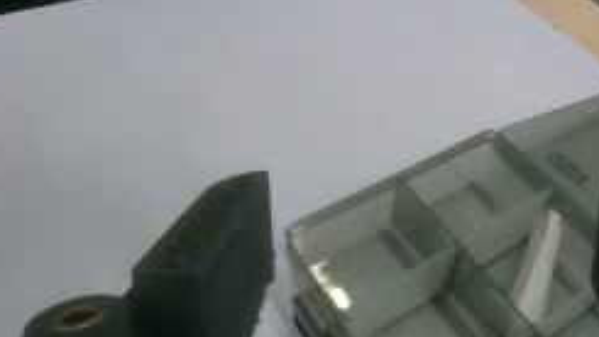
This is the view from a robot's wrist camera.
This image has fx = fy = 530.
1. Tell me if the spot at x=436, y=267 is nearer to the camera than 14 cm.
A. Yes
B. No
B
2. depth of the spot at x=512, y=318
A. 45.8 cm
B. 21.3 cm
B
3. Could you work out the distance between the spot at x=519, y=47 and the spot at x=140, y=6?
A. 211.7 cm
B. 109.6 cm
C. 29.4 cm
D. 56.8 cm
C
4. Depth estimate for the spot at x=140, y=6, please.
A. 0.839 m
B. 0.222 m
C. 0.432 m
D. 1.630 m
C
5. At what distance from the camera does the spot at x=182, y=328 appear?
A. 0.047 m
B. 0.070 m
B
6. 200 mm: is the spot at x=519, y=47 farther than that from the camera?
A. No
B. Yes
B
